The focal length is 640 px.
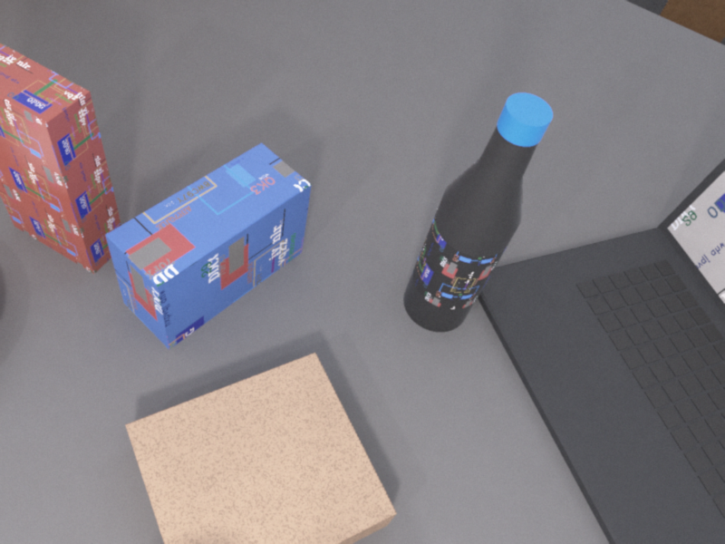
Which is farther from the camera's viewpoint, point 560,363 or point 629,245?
point 629,245

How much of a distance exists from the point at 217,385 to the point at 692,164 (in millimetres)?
599

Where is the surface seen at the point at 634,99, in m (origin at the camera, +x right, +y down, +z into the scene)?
(0.342, -0.217, 0.808)

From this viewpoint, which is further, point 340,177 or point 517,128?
point 340,177

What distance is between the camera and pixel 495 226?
17.74 inches

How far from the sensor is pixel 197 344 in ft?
1.721

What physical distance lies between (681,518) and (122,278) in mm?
467

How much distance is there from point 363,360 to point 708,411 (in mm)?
299

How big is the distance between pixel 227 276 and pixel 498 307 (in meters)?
0.242

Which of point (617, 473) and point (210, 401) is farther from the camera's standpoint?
point (617, 473)

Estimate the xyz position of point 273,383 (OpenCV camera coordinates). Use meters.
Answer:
(-0.066, 0.083, 0.477)

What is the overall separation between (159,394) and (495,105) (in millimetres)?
501

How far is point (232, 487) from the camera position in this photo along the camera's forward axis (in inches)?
16.95

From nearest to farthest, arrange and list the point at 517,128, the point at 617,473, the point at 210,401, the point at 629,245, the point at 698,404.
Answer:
the point at 517,128
the point at 210,401
the point at 617,473
the point at 698,404
the point at 629,245

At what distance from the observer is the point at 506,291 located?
0.591m

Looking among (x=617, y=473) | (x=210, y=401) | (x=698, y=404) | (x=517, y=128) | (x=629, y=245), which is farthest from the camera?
(x=629, y=245)

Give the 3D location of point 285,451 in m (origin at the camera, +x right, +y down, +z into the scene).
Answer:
(-0.054, 0.126, 0.450)

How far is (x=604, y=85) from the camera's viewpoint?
2.670 feet

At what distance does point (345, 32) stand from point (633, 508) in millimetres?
606

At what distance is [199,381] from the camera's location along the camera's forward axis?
50.8cm

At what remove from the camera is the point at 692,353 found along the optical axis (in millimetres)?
584

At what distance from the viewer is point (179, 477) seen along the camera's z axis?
16.88 inches

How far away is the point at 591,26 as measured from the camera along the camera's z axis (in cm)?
88.6
